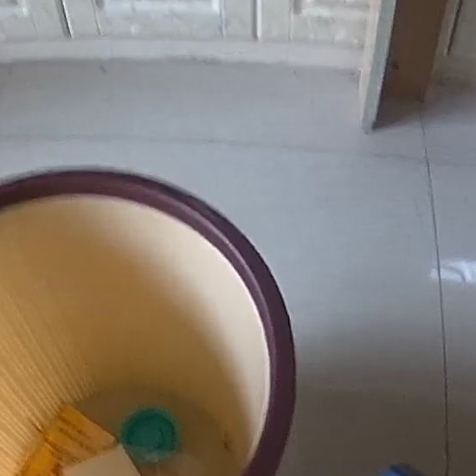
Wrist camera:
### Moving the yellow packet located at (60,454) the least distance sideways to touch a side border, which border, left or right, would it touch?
Left

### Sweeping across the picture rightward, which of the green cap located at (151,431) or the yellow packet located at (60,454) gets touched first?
The yellow packet

